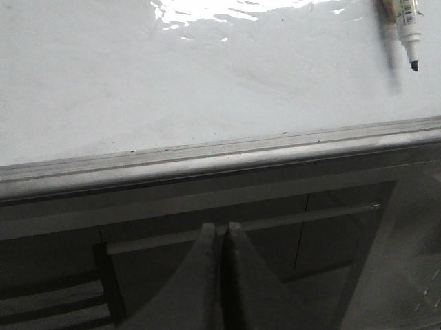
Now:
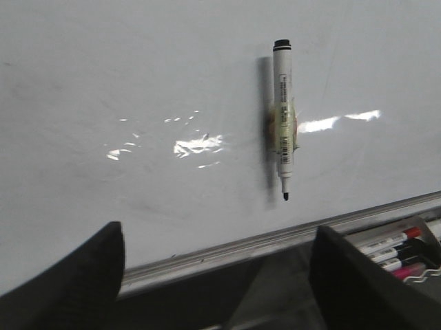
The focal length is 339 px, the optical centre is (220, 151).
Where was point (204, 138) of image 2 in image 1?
[308, 7]
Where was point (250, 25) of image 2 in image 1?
out of view
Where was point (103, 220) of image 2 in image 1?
[209, 84]
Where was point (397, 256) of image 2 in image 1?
out of view
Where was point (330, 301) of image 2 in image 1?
on the gripper
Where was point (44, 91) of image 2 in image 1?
out of view
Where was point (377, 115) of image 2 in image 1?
out of view
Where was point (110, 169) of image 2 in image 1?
[213, 32]
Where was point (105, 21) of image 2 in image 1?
out of view
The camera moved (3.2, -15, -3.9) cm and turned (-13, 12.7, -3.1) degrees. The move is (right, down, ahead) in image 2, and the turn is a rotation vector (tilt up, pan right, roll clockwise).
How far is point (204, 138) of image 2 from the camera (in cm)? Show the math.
In image 1: (308, 7)
Lens distortion: small
With the camera's turn undone = (308, 7) rotated by (13, -12.7, 3.1) degrees = (247, -84)
Disparity in y = -84 - 138 = -222 px
Pixels from centre = -84 - 151 = -235 px
Depth = (focal length · move down - pixels from centre · move ahead) / disparity = (339 · (-15) - (-235) · (-3.9)) / (-222) = (-5085 - 916.5) / (-222) = -6001.5 / (-222) = 27.0 cm
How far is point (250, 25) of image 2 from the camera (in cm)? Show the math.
In image 1: out of view, so can't triangulate
Depth ≈ 27.9 cm
